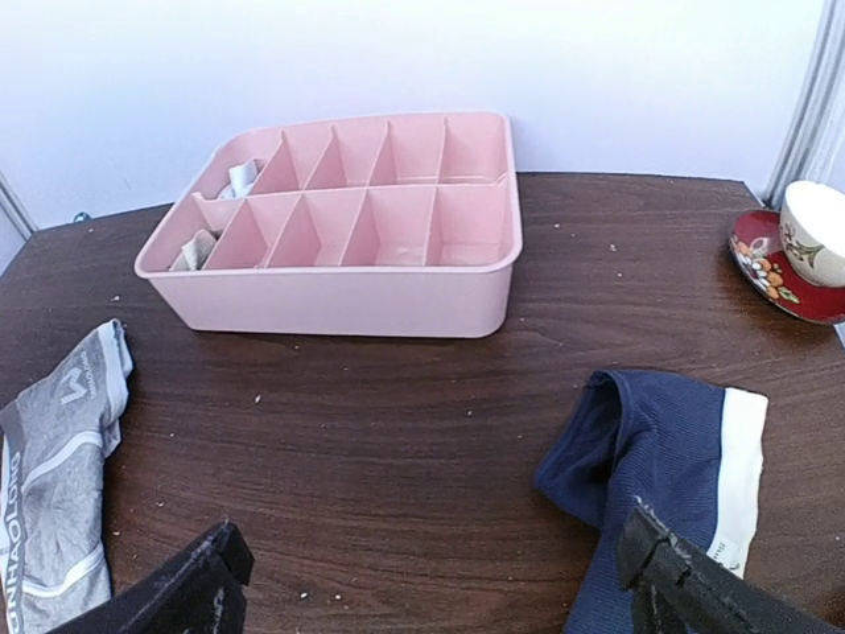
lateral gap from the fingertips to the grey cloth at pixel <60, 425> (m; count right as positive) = -0.330
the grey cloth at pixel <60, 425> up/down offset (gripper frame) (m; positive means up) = -0.122
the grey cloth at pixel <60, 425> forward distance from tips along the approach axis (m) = 0.167
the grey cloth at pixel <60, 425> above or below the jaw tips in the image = above
